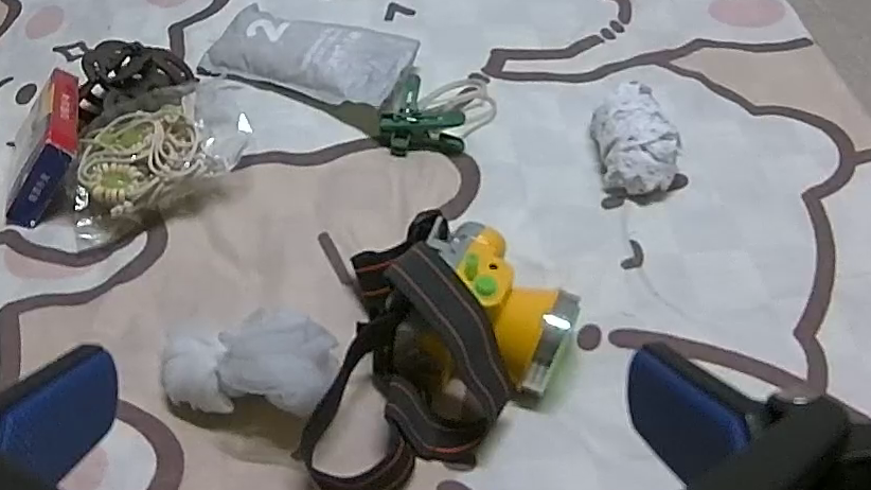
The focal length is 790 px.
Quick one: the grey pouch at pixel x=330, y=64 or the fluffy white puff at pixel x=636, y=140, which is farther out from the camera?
The grey pouch, it's more distant.
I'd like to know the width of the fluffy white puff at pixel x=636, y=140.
Something like 4.7 cm.
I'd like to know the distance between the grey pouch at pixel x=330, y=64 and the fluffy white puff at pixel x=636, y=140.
Best guess: 19.6 cm.
